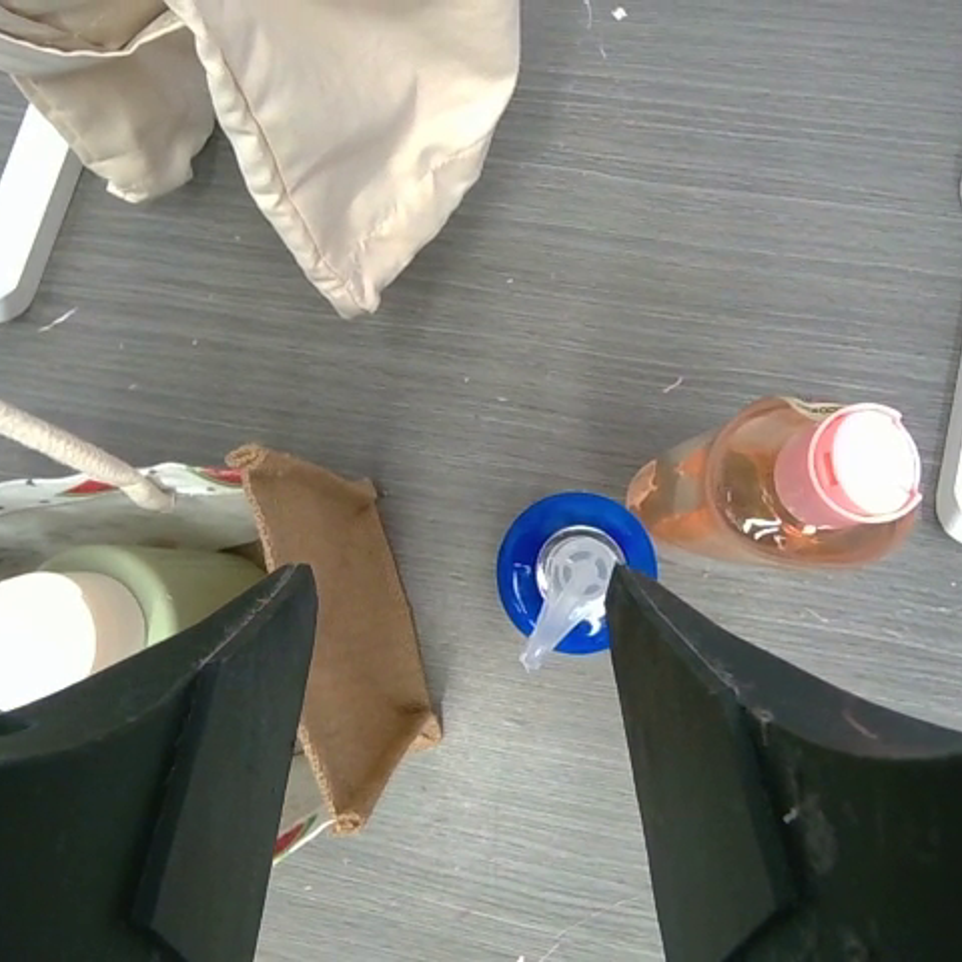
What about the pink-capped bottle, within 40mm of the jaw tips? (Y/N) Answer: N
In this wrist-cam shot, is the blue cap on the left or the right side of the fingers? Answer: right
Given the gripper's current pointing direction, how far ahead of the fingertips is the blue cap in millimeters? Answer: 83
